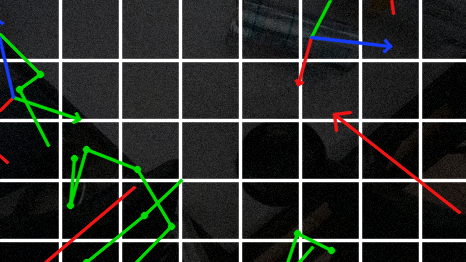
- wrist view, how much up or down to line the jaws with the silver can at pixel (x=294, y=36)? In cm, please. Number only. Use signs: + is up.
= 6.1
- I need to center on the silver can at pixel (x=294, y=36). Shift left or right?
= right
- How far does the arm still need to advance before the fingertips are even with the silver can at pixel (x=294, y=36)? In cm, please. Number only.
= 14.9
